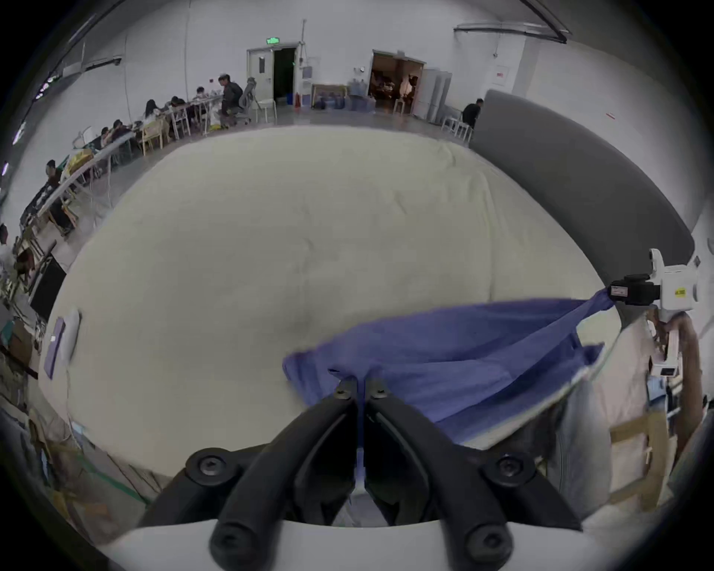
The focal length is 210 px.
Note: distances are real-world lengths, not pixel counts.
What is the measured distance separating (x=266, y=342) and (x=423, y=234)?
0.363m

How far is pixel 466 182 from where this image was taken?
67.9 centimetres

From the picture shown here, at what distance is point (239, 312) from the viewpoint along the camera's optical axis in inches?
10.79

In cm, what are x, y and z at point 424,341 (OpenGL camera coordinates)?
(8.4, -7.0, -25.1)

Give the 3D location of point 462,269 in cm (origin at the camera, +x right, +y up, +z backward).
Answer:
(20.3, 3.2, -37.7)

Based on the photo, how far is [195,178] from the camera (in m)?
0.521

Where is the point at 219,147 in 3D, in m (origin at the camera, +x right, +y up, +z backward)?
(-0.669, 0.677, -0.740)

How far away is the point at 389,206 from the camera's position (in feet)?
1.569

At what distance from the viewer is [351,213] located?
440 mm

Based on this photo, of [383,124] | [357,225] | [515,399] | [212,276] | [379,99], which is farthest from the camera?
[379,99]

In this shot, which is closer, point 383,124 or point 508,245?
point 508,245

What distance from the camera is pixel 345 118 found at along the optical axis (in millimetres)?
3686

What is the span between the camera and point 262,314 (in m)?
0.277

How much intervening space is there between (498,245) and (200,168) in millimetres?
1003

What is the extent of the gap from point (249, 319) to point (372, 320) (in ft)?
0.567

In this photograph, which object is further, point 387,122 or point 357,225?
point 387,122

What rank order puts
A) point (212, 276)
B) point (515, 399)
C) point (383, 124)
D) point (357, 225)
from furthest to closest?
1. point (383, 124)
2. point (357, 225)
3. point (212, 276)
4. point (515, 399)

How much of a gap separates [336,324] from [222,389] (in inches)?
6.89

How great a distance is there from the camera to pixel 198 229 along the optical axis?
1.205 feet

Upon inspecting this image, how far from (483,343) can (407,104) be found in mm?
8316

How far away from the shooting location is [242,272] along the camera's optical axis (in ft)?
1.037

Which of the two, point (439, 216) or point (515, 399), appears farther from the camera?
point (439, 216)

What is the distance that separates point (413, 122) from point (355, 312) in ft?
20.648
